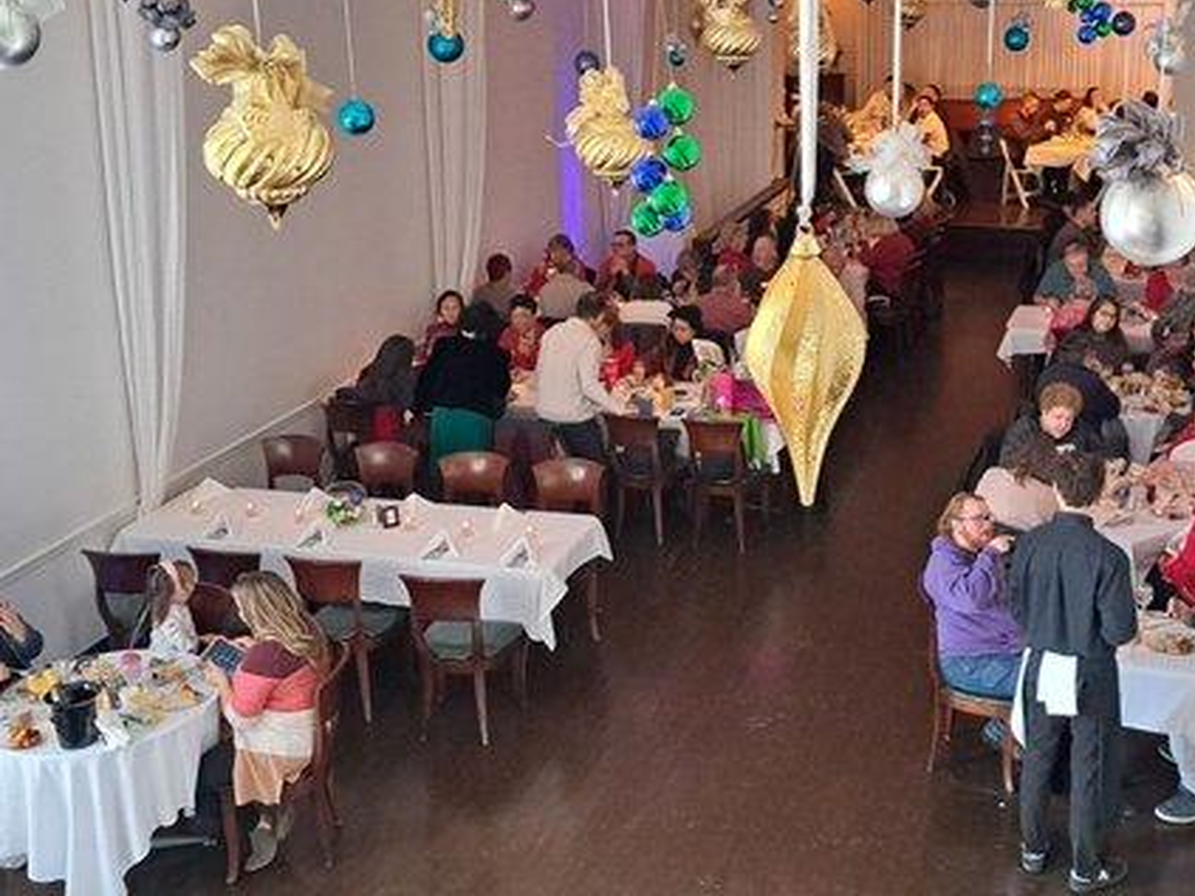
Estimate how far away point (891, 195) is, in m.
3.508
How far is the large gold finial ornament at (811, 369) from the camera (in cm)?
236.1
